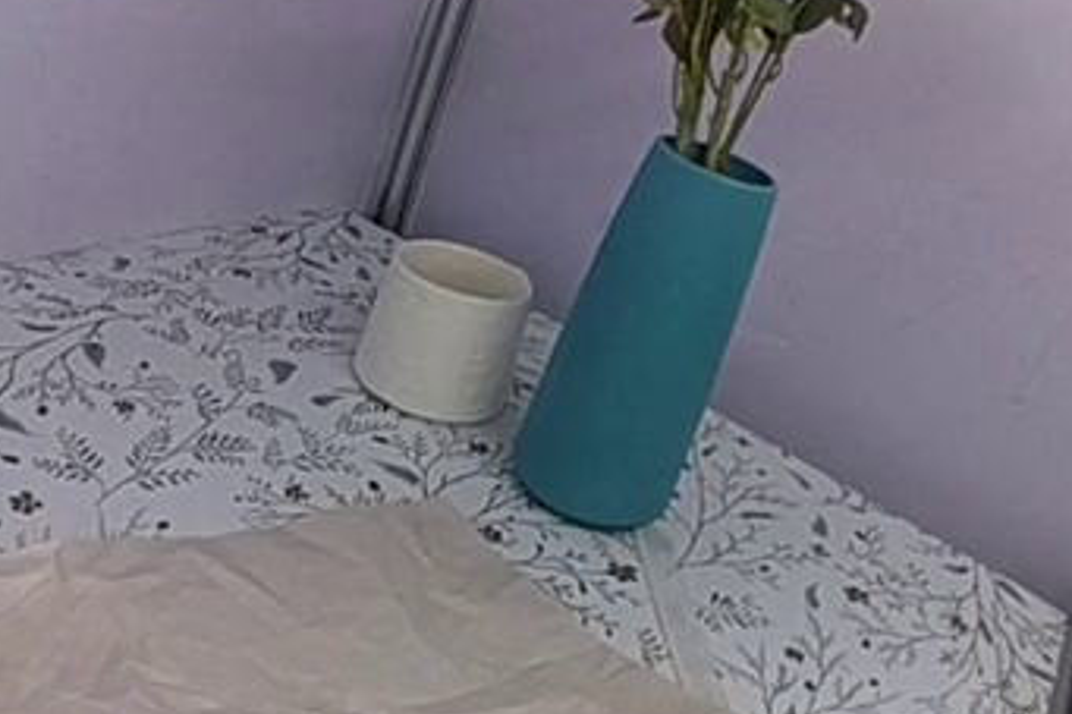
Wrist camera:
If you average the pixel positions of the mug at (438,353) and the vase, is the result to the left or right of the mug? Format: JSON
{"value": "right"}
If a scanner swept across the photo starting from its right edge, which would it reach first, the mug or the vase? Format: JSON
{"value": "the vase"}
